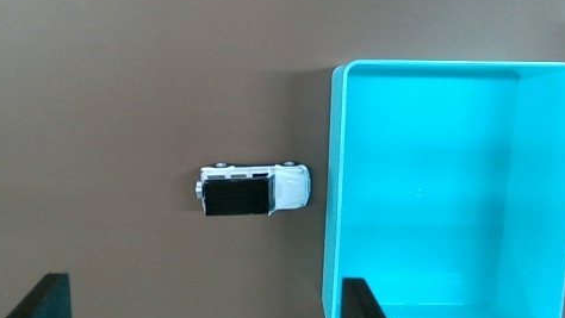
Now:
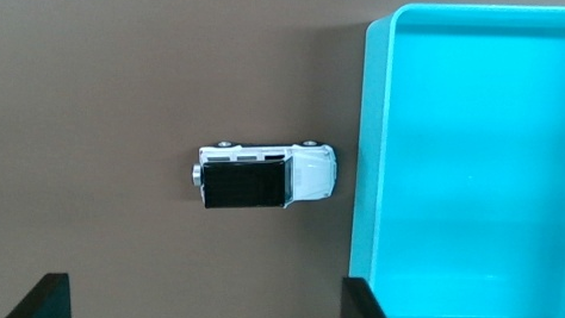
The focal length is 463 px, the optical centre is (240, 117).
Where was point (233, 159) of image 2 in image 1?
[227, 176]
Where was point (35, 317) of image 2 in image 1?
on the gripper
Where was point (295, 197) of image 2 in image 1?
[277, 206]
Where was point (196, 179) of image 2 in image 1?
[198, 193]
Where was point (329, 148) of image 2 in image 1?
[304, 167]
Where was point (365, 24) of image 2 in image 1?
[331, 68]
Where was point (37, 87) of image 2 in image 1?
[69, 120]
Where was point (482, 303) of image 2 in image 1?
[432, 293]
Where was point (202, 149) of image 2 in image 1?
[202, 169]
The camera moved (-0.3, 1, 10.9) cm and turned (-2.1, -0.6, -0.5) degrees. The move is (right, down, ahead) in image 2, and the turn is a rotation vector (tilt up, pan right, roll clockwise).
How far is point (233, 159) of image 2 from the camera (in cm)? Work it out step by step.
In image 1: (227, 176)
Lens distortion: small
Without the rotation = (227, 176) rotated by (2.1, 0.6, 0.5) degrees = (231, 159)
Disparity in x = 231 - 233 = -2 px, too small to triangulate
Estimated depth ≈ 40.7 cm
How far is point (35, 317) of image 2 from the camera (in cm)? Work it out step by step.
In image 1: it moves with the camera, so can't triangulate
Estimated depth ≈ 12.3 cm
